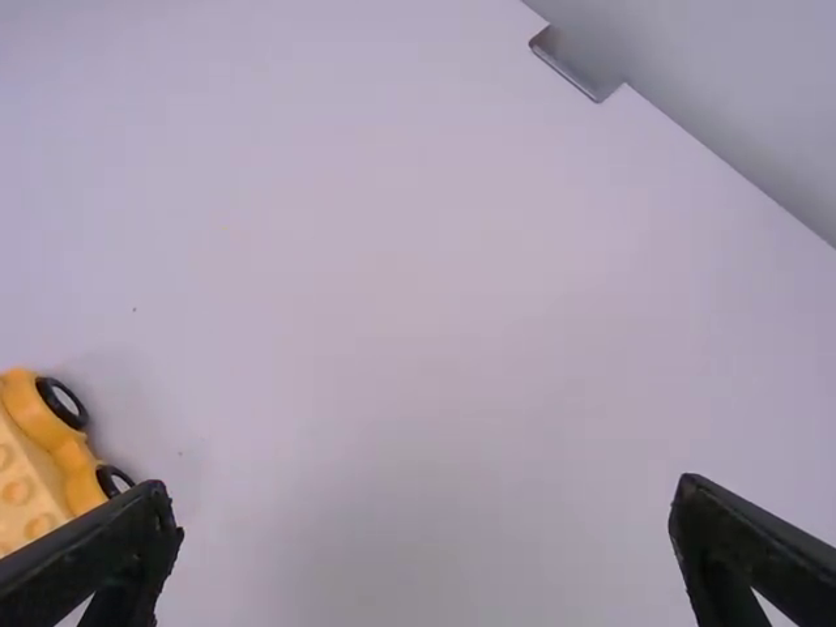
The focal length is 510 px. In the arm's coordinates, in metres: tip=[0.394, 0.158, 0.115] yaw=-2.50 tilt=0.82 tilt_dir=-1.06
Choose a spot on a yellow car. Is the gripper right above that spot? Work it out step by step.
Yellow car: pixel (39, 468)
Where the gripper would land: (379, 511)
Gap right in the image: about -0.131 m
Gap up in the image: about 0.015 m
Image right, in the arm's axes = (cos(yaw), sin(yaw)) = (cos(-2.50), sin(-2.50)) = (-0.801, -0.598)
Image up, in the arm's axes = (-sin(yaw), cos(yaw)) = (0.598, -0.801)
Move = gap right * image right + gap up * image up = -0.131 * (-0.801, -0.598) + 0.015 * (0.598, -0.801) = (0.114, 0.066) m
Target = tip + move = (0.394, 0.158) + (0.114, 0.066) = (0.508, 0.224) m
Length of the move = sqrt(0.114^2 + 0.066^2) = 0.132 m
Lined up (within 0.02 m)? 0.132 >= 0.02, so no
